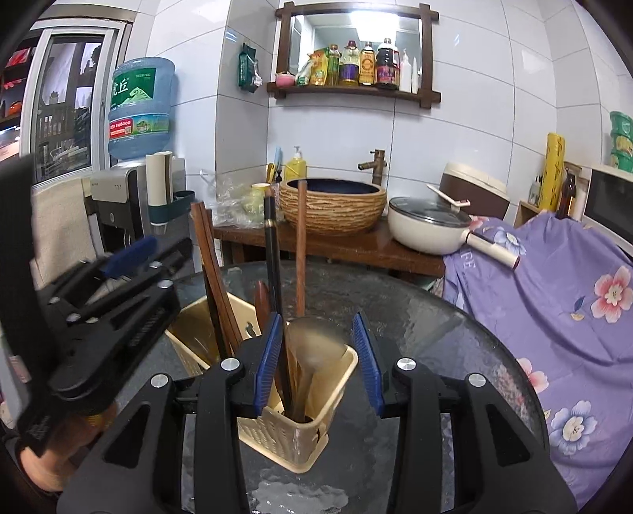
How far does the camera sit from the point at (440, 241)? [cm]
63.1
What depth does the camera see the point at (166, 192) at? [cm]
64.9
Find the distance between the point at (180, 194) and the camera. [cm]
79.7
